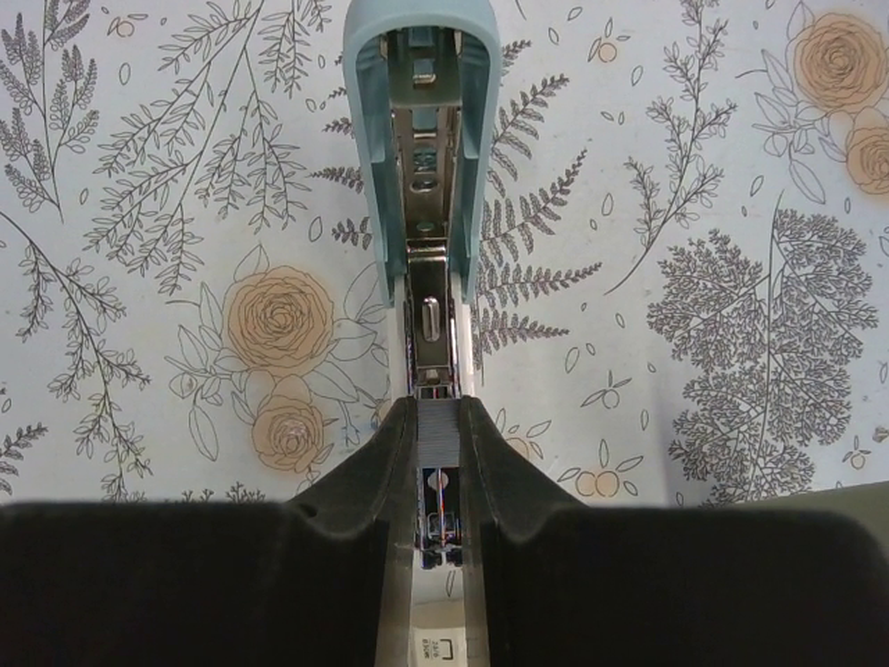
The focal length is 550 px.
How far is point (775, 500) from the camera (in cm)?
20.5
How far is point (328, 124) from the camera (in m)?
0.200
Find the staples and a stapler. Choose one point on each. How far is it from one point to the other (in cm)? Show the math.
Staples: pixel (438, 434), depth ≈ 15.3 cm
Stapler: pixel (434, 195), depth ≈ 13.8 cm
Gap across the image ≈ 6.3 cm
Depth gap = 15.3 - 13.8 = 1.5 cm
Straight-line distance = √(gap across the image² + depth gap²) = √(6.3² + 1.5²) = 6.5 cm
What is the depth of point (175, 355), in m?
0.195
